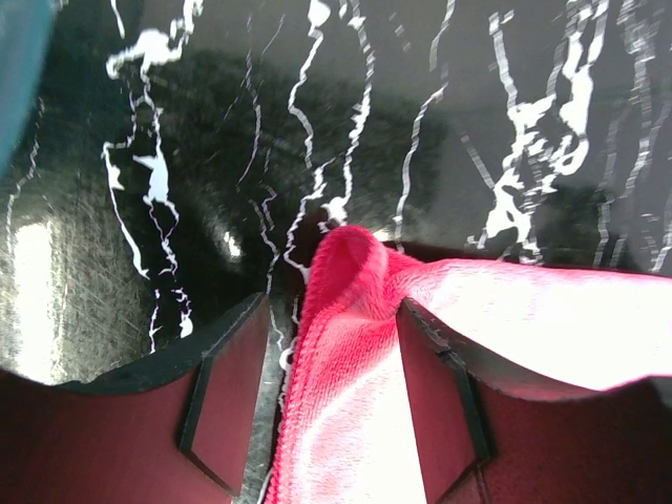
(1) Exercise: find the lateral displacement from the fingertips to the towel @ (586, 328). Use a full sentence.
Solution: The lateral move that lines the hand up with the towel is 14.0 cm right.
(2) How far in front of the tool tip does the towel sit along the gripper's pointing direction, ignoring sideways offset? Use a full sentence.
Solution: In the gripper's forward direction, the gap from the tips to the towel measures 3.5 cm.
